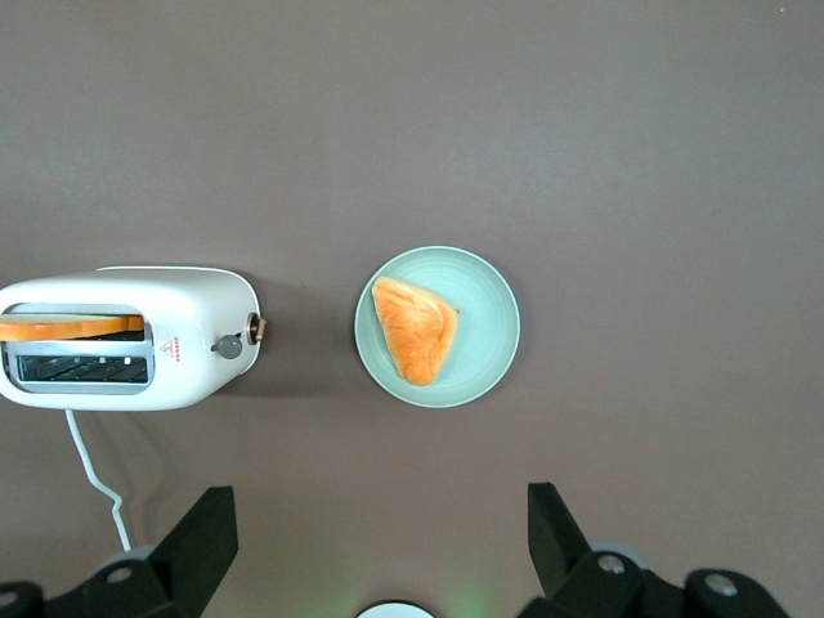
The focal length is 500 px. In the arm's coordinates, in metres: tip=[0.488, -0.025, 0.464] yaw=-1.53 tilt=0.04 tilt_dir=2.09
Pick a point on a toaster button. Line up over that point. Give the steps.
Toaster button: pixel (228, 346)
Spot straight below the gripper: (424, 301)
Offset right in the image ≈ -0.192 m
Offset up in the image ≈ -0.029 m
Image right, in the arm's axes = (cos(yaw), sin(yaw)) = (cos(-1.53), sin(-1.53)) = (0.041, -0.999)
Image up, in the arm's axes = (-sin(yaw), cos(yaw)) = (0.999, 0.041)
Move = offset right · image right + offset up · image up = -0.192 · (0.041, -0.999) + (-0.029) · (0.999, 0.041) = (-0.037, 0.191) m
Target = tip + move = (0.488, -0.025) + (-0.037, 0.191) = (0.451, 0.166) m
Distance to move = √((-0.037)² + 0.191²) = 0.195 m
Lined up before moving (within 0.02 m)? 0.195 ≥ 0.02, so no
